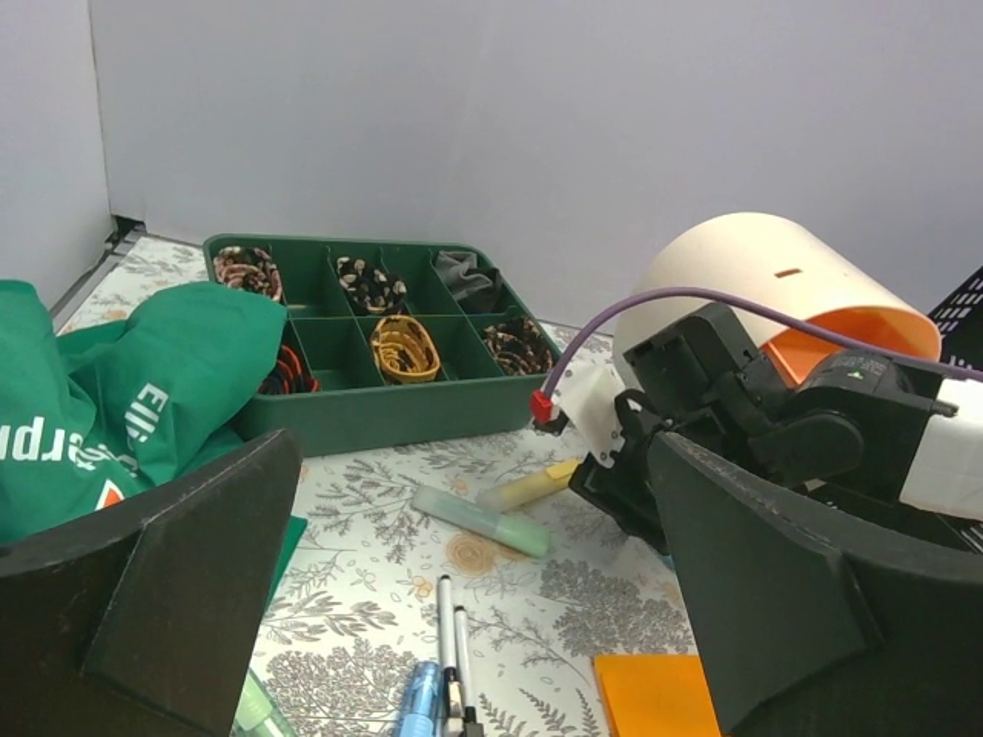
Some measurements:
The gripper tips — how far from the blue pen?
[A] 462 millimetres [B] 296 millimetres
[B] 296 millimetres
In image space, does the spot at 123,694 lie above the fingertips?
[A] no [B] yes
[A] no
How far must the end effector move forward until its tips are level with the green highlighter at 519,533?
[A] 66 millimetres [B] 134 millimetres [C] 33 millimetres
[B] 134 millimetres
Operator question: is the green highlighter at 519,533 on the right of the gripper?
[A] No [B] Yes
[B] Yes
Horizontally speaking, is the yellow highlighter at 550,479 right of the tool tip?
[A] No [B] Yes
[B] Yes
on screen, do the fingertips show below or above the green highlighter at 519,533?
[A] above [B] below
[A] above
